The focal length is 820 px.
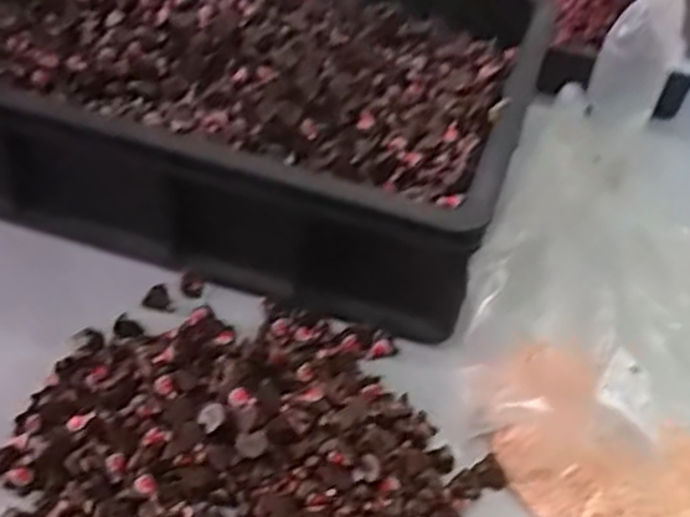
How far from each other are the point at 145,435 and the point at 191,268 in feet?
0.588

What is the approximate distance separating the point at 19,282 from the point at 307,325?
276 millimetres

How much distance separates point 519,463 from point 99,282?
386 millimetres

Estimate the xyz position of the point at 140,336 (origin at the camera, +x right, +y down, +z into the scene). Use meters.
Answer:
(-0.146, 0.057, 0.594)

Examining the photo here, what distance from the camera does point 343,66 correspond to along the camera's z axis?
0.747 meters

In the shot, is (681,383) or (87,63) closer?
(681,383)

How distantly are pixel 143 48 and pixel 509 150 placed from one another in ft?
1.134

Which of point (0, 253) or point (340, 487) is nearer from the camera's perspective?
point (340, 487)

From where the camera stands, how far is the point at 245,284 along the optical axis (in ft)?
2.141

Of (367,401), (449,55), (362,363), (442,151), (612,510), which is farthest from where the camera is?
(449,55)

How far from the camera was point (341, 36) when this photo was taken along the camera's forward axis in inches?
30.41

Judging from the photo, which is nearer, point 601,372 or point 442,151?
point 601,372

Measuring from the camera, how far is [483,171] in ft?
1.890

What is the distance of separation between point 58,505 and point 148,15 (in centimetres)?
48.1

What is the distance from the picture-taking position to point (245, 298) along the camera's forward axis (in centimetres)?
64.4

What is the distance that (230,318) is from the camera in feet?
2.067

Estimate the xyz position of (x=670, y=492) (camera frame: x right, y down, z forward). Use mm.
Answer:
(205, 148, 504)

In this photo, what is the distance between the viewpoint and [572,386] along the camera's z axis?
525 mm

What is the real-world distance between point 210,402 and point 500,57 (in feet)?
1.551

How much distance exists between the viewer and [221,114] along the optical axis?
0.688 meters

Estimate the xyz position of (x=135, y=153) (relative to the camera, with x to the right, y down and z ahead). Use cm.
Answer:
(-14.6, -7.3, 58.6)

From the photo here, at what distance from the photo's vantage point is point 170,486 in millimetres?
495

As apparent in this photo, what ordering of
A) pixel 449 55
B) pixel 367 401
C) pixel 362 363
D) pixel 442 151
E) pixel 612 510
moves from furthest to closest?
pixel 449 55
pixel 442 151
pixel 362 363
pixel 367 401
pixel 612 510
